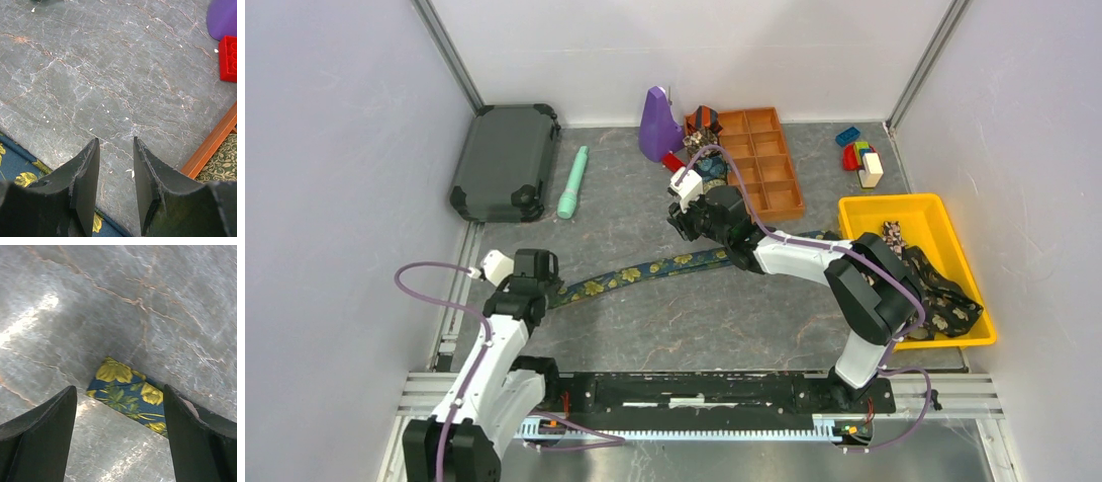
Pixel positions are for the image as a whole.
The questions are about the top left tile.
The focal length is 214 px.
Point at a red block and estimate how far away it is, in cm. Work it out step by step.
Location: (233, 58)
Endpoints: (232, 36), (235, 82)
Size in the image = sqrt((235 - 232)**2 + (82 - 36)**2) = 46 px
Actual size ~ 6.8 cm
Depth = focal length * actual size / size in the image = 214 * 6.8 / 46 = 31.6 cm
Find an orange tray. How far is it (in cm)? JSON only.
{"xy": [231, 123], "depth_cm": 23.2}
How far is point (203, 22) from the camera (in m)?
0.34
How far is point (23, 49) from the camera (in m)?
0.30
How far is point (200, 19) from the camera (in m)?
0.34
